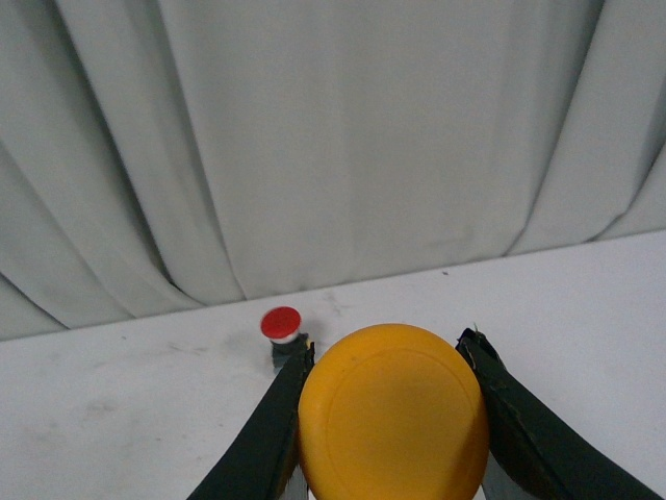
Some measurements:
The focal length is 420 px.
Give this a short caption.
Gripper holding a round orange object

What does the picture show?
A gripper holds a round orange object above a pale surface, with a small red-topped dark object behind it and a grey curtain in the background.

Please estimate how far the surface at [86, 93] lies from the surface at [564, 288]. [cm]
My estimate is 51.2 cm.

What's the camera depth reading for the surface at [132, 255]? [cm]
Looks like 42.6 cm.

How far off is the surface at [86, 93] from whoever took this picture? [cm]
32.9 cm from the camera.

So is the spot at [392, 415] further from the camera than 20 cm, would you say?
No

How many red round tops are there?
Just one

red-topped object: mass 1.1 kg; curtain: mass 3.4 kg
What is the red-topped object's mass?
1.1 kg

